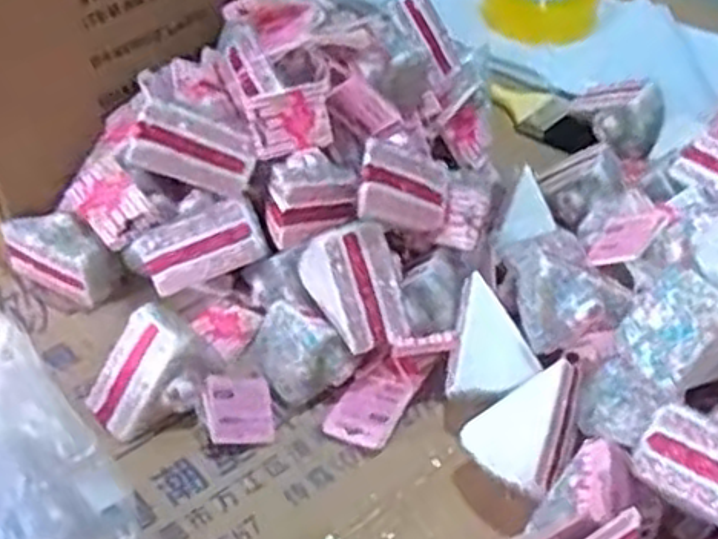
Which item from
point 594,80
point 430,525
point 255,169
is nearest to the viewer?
point 430,525

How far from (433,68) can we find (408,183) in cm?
14.0

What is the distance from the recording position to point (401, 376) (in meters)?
0.716

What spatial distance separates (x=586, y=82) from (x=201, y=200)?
1.658 ft

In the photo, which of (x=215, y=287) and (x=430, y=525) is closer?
(x=430, y=525)

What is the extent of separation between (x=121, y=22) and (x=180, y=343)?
10.69 inches

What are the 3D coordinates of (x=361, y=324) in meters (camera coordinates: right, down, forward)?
(0.002, 0.039, 0.696)

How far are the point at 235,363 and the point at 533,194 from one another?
266 millimetres

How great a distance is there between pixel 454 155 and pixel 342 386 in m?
0.216

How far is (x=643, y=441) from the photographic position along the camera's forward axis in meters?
0.573

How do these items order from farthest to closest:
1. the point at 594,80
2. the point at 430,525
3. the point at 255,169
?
1. the point at 594,80
2. the point at 255,169
3. the point at 430,525

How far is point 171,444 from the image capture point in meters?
0.701

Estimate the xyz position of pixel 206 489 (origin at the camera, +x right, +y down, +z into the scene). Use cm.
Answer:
(-10.2, 14.8, 66.8)

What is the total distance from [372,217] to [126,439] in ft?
0.760

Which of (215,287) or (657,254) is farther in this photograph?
(215,287)

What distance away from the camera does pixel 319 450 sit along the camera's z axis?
69.4 cm

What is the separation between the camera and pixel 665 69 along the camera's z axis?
1086 mm

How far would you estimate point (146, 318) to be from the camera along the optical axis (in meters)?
0.693

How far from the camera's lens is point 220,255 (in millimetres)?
753

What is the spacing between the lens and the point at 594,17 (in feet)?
3.582

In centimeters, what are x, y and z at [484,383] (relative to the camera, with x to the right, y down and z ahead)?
(8.6, 7.8, 66.3)

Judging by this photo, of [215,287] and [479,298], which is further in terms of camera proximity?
[215,287]

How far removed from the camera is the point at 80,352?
746mm
